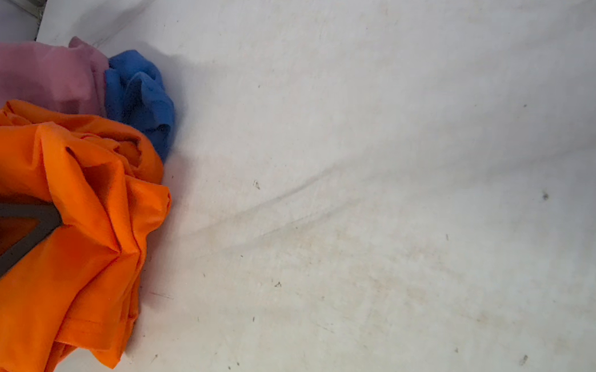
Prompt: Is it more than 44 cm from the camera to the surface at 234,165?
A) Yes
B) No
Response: B)

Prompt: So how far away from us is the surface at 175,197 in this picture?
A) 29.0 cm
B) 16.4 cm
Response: A)

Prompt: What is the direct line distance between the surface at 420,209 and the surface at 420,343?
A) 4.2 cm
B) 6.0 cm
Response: B)

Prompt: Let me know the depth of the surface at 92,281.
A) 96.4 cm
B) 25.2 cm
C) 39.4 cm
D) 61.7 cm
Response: B)

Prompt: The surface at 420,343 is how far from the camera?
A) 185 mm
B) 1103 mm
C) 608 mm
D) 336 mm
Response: A)

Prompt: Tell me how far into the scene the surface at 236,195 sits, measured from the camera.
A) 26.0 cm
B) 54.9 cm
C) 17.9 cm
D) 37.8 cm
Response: A)

